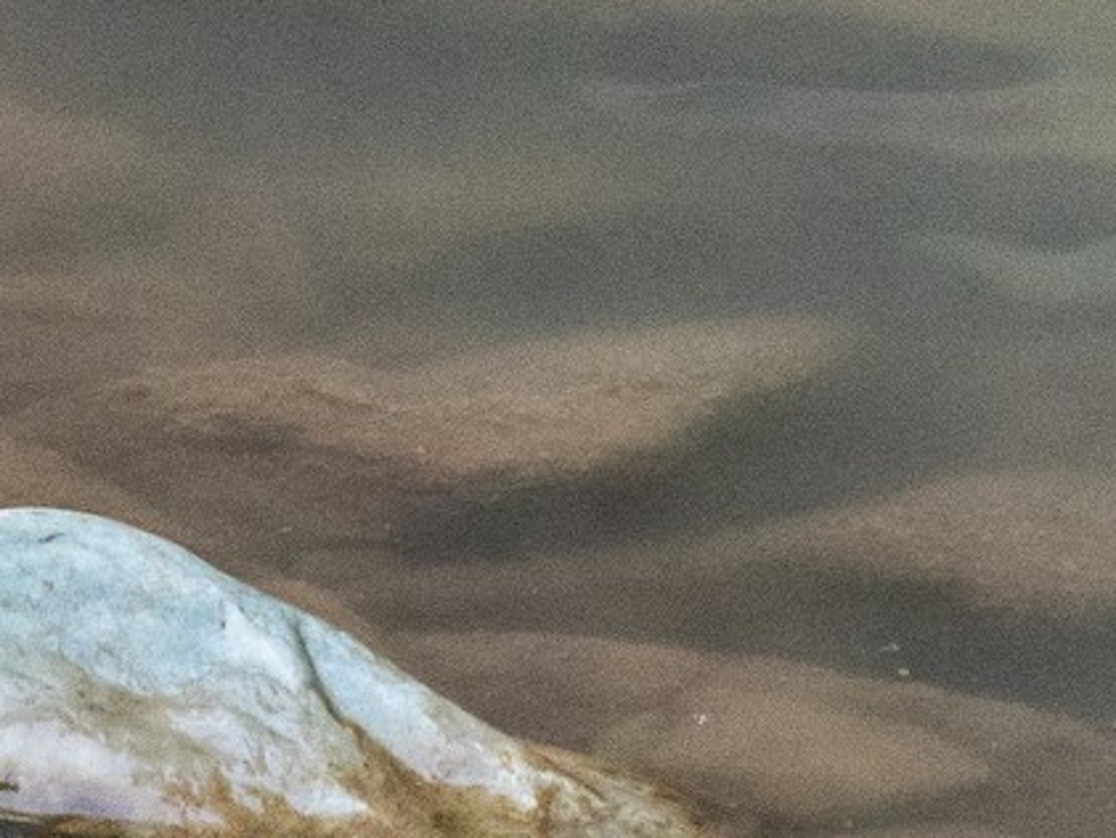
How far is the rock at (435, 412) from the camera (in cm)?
631.7
